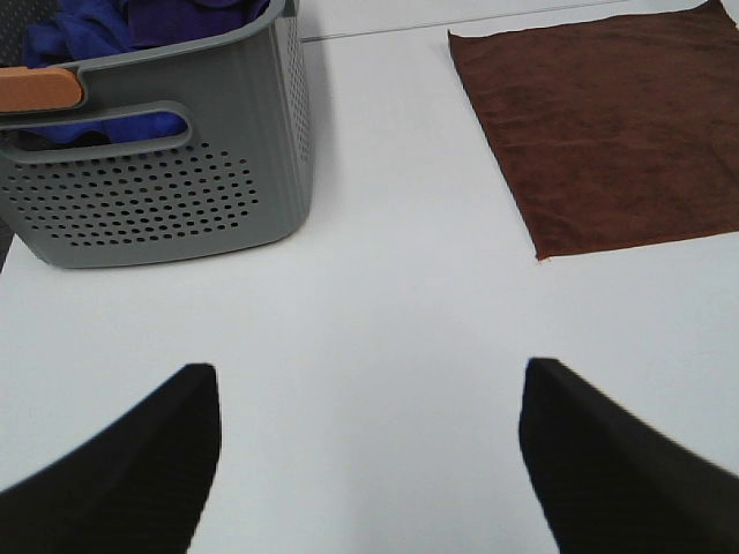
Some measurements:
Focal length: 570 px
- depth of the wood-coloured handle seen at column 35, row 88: 325 millimetres
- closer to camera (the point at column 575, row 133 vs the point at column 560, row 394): the point at column 560, row 394
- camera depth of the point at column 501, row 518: 335 millimetres
